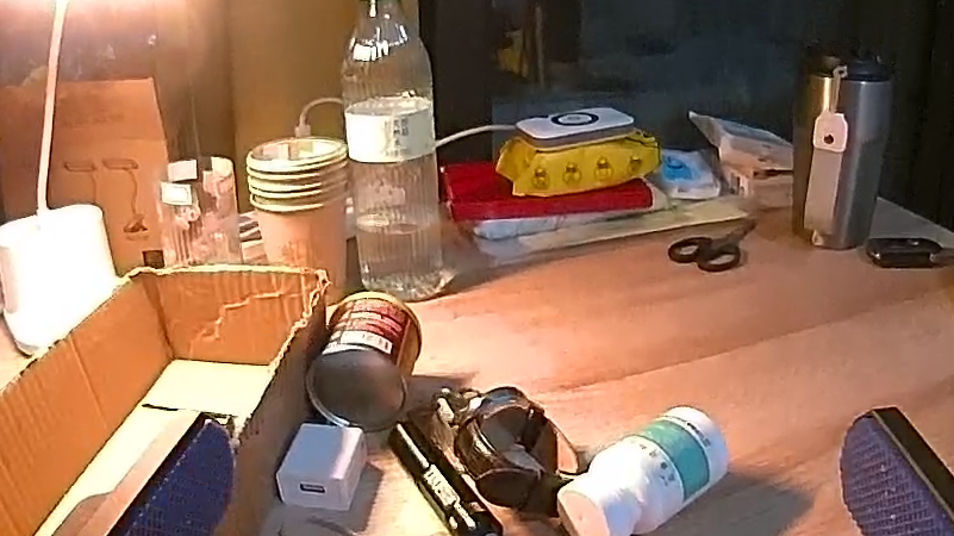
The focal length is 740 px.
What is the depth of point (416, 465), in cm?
33.4
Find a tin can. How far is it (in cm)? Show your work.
Pixel: (359, 378)
Edge pixels: (323, 349), (409, 371)
Apparent size = √((409 − 323)² + (371 − 349)²) = 89 px
Actual size ≈ 4.6 cm
Distance = focal length × actual size / apparent size = 740 × 4.6 / 89 = 38.2 cm
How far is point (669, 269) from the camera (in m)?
0.57
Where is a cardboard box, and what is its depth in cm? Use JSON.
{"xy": [1, 474], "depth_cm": 25.2}
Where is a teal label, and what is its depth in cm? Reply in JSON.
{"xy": [683, 448], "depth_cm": 30.6}
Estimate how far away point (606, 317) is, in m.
0.50
